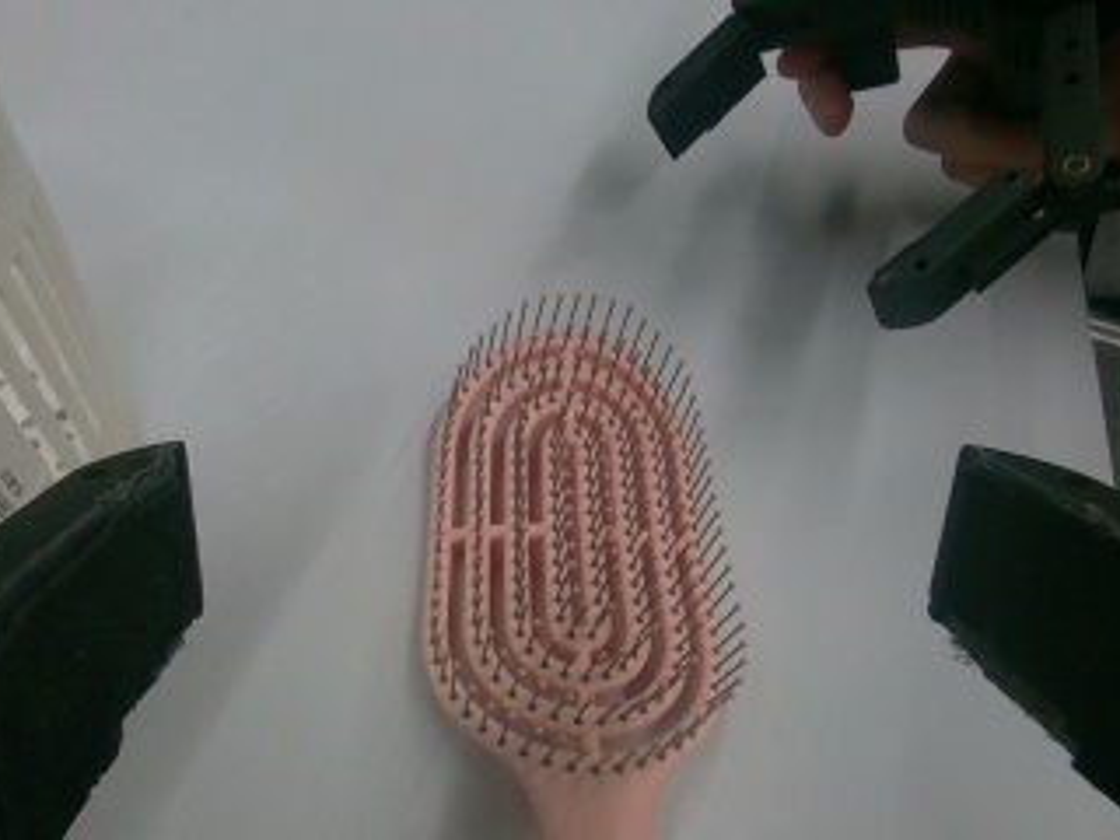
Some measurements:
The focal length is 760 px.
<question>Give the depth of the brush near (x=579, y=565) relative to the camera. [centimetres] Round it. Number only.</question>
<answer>19</answer>
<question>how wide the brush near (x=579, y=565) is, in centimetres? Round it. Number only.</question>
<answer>8</answer>
